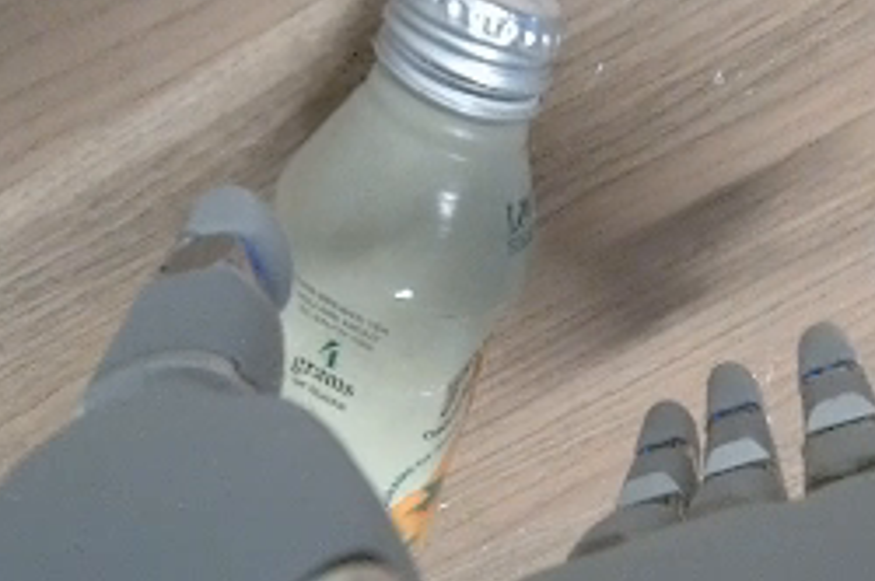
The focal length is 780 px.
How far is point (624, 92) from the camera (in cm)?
21.2
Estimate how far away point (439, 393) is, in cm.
17.5
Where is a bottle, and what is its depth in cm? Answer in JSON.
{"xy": [386, 264], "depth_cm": 16.4}
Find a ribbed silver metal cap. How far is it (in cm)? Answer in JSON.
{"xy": [477, 8], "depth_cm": 14.8}
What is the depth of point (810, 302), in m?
0.26
